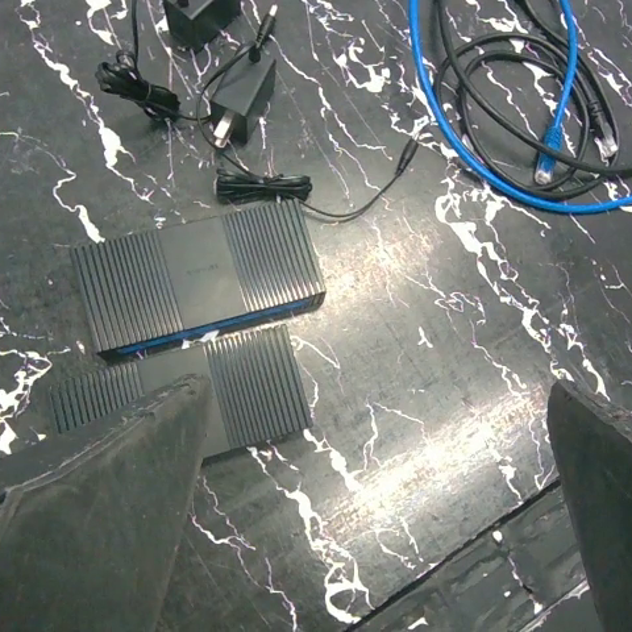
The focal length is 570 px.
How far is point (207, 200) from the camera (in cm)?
37.9
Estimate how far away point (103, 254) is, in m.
0.333
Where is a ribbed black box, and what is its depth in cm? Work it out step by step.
Position in the image: (220, 273)
Opposite edges: (86, 303), (312, 253)
Apparent size = sqrt((312 - 86)^2 + (303 - 253)^2) = 231 px
True size: about 13.5 cm
Depth = focal length * true size / apparent size = 570 * 13.5 / 231 = 33.3 cm
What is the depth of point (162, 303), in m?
0.335
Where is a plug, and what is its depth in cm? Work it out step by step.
Position in the image: (242, 92)
Opposite edges: (216, 146), (262, 56)
Apparent size = sqrt((262 - 216)^2 + (146 - 56)^2) = 101 px
True size: about 6.6 cm
Depth = focal length * true size / apparent size = 570 * 6.6 / 101 = 37.2 cm
